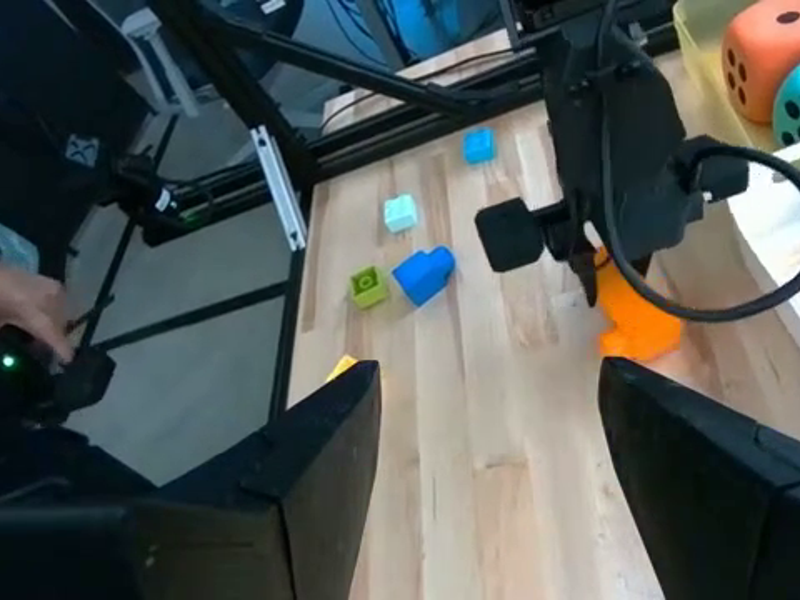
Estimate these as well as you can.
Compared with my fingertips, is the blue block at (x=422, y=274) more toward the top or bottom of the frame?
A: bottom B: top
B
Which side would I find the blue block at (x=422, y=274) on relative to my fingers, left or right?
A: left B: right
A
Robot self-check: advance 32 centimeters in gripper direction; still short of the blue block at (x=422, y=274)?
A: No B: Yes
B
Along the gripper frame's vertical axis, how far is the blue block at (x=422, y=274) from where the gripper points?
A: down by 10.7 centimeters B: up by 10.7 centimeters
A
